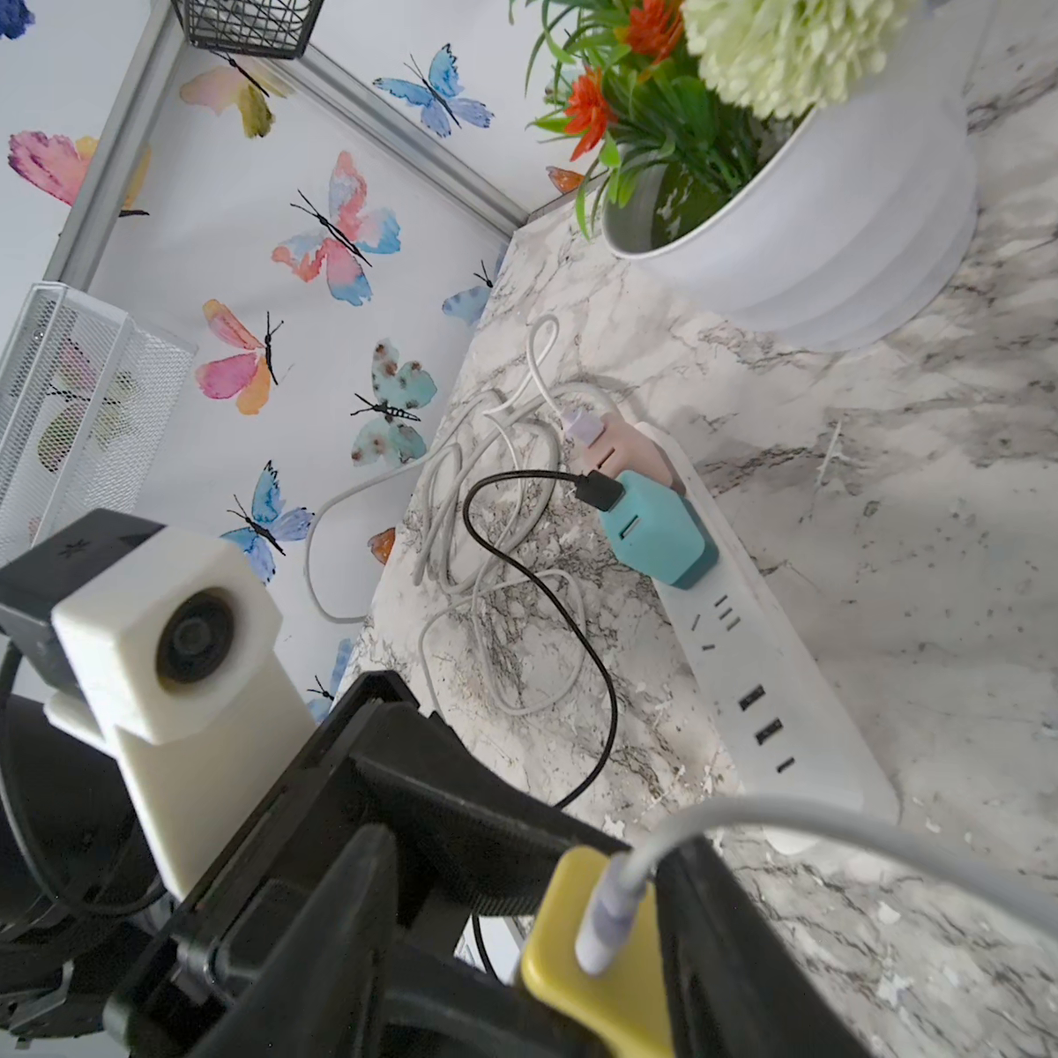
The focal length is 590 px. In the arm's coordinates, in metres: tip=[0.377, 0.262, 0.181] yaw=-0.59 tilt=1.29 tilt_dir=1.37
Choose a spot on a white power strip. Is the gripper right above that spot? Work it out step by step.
White power strip: at (757, 659)
Going straight down, the gripper lands at: (607, 877)
Error right in the image ≈ -0.032 m, ignoring height (the point only appears right of the landing spot because of the viewpoint)
Error up in the image ≈ 0.088 m
Image right, in the arm's axes = (cos(yaw), sin(yaw)) = (cos(-0.59), sin(-0.59)) = (0.831, -0.556)
Image up, in the arm's axes = (-sin(yaw), cos(yaw)) = (0.556, 0.831)
Move = error right × image right + error up × image up = -0.032 × (0.831, -0.556) + 0.088 × (0.556, 0.831) = (0.022, 0.091) m
Target = tip + move = (0.377, 0.262) + (0.022, 0.091) = (0.399, 0.353) m
Distance to move = √(0.022² + 0.091²) = 0.094 m
Lined up (within 0.02 m)? 0.094 ≥ 0.02, so no
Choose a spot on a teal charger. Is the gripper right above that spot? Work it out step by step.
Teal charger: at (653, 541)
Going straight down, the gripper lands at: (607, 877)
Error right in the image ≈ -0.046 m, ignoring height (the point only appears right of the landing spot because of the viewpoint)
Error up in the image ≈ 0.133 m
Image right, in the arm's axes = (cos(yaw), sin(yaw)) = (cos(-0.59), sin(-0.59)) = (0.831, -0.556)
Image up, in the arm's axes = (-sin(yaw), cos(yaw)) = (0.556, 0.831)
Move = error right × image right + error up × image up = -0.046 × (0.831, -0.556) + 0.133 × (0.556, 0.831) = (0.036, 0.136) m
Target = tip + move = (0.377, 0.262) + (0.036, 0.136) = (0.413, 0.398) m
Distance to move = √(0.036² + 0.136²) = 0.141 m
Lined up (within 0.02 m)? 0.141 ≥ 0.02, so no
